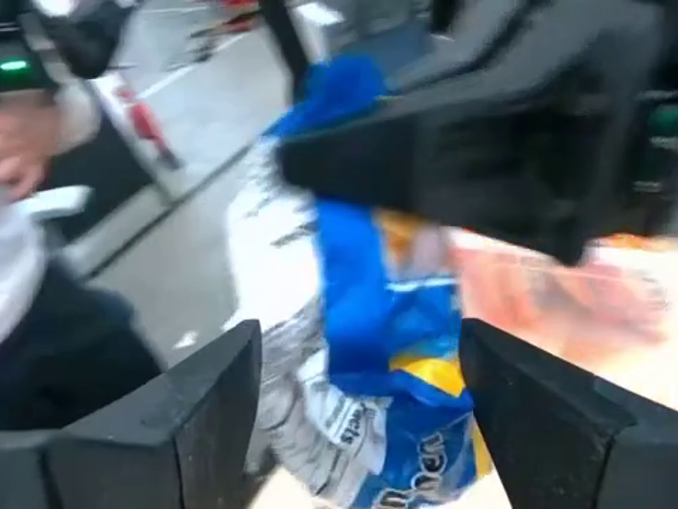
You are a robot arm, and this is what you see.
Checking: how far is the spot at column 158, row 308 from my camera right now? 191 cm.
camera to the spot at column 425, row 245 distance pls 12 cm.
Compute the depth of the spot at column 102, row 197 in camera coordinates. 231 cm.
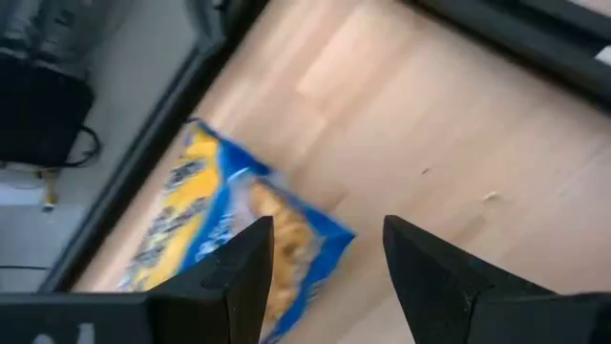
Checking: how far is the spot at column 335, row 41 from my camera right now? 19 cm.
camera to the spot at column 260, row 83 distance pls 22 cm.
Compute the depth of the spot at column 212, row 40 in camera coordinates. 21 cm.
